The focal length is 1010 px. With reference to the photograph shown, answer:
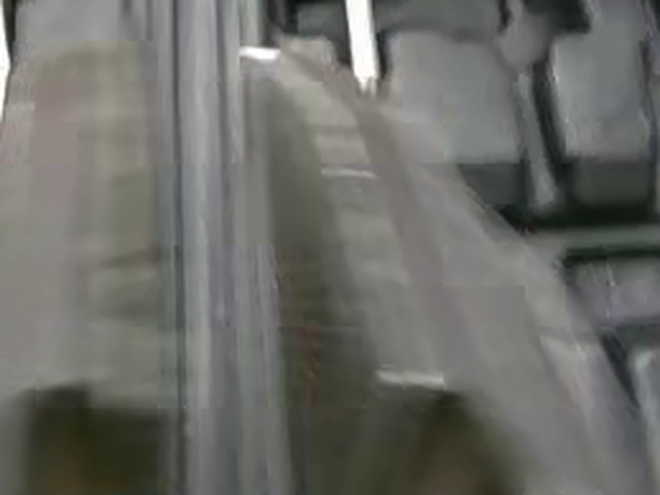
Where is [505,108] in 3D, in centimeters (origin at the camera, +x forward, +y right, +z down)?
(17.5, 2.9, -2.4)

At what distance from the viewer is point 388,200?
0.07 meters

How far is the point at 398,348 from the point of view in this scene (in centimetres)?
6.5

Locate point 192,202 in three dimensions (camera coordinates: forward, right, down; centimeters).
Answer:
(14.4, -2.0, -0.6)

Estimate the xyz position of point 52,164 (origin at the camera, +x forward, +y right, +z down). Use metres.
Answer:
(0.070, -0.020, -0.006)

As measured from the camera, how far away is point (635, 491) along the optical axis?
0.07 meters

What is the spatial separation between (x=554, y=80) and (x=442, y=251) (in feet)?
0.37

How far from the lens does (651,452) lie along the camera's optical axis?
7.2 centimetres

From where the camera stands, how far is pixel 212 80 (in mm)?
153

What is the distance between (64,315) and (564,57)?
0.13 meters

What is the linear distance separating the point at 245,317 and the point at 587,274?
0.205ft

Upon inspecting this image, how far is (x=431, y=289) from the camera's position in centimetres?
6.7

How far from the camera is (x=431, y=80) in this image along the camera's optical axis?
0.18 meters

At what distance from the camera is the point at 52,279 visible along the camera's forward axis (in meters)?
0.06

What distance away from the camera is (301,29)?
0.616 feet
